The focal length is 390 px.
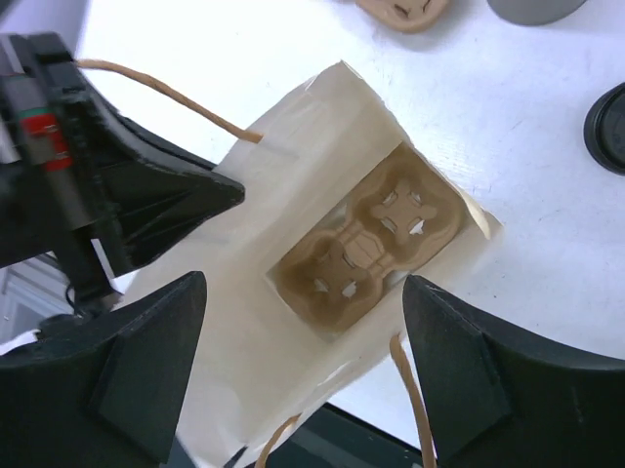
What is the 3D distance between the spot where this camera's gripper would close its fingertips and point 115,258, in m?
0.091

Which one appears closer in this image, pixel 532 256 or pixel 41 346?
pixel 41 346

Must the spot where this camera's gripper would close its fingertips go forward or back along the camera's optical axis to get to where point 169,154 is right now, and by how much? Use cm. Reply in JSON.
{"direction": "forward", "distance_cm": 4.2}

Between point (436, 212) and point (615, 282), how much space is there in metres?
0.188

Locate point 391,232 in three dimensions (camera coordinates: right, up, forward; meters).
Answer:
(0.082, 0.000, 0.391)

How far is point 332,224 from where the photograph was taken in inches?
15.80

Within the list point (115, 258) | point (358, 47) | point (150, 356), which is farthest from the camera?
point (358, 47)

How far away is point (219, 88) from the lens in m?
0.526

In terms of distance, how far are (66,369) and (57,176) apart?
90mm

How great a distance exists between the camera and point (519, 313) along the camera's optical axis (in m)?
0.400

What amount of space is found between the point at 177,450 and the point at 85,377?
0.599 metres

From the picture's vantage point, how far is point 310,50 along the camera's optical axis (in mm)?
478

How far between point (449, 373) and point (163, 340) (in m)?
0.076

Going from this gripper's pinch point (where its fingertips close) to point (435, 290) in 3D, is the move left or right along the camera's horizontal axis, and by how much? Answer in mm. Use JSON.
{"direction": "right", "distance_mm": 42}

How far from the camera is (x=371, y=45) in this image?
0.450 metres

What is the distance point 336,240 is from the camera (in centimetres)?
40.2

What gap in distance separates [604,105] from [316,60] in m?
0.307

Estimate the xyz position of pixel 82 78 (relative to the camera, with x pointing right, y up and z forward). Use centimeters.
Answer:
(-7.8, 5.3, 13.0)

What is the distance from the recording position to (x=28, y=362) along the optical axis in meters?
0.061

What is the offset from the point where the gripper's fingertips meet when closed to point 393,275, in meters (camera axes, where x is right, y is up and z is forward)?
(0.087, -0.025, 0.245)

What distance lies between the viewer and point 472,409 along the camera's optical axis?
8.5 centimetres

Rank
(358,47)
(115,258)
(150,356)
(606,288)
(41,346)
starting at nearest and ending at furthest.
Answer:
(41,346) < (150,356) < (115,258) < (606,288) < (358,47)

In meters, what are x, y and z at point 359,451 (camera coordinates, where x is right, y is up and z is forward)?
(0.060, -0.268, 0.466)

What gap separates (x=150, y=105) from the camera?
569 mm

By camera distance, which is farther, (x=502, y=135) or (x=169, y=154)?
(x=502, y=135)

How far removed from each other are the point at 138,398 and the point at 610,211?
0.439 meters

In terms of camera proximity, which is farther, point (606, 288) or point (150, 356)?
point (606, 288)
